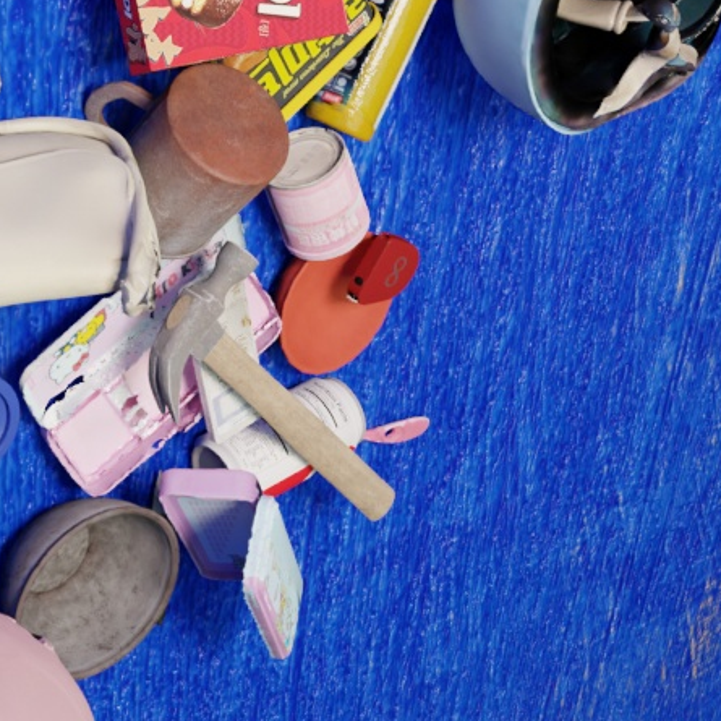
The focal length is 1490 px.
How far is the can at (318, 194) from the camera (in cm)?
109.2
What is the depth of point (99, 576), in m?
1.062
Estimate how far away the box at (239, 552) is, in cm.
112.8
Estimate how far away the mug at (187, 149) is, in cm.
95.1
